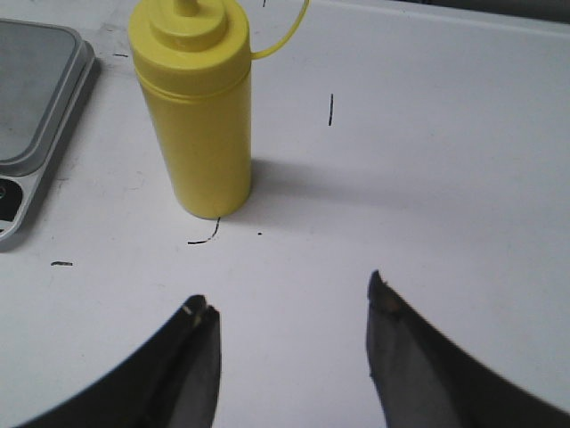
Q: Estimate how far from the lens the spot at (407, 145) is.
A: approximately 0.400 m
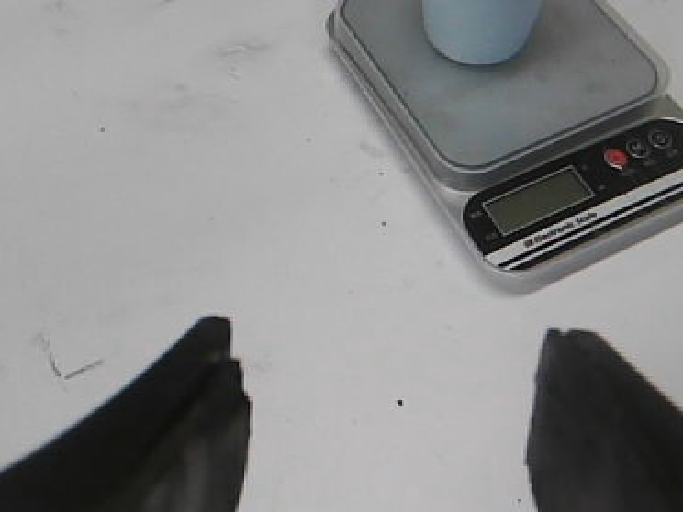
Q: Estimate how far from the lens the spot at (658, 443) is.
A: approximately 0.088 m
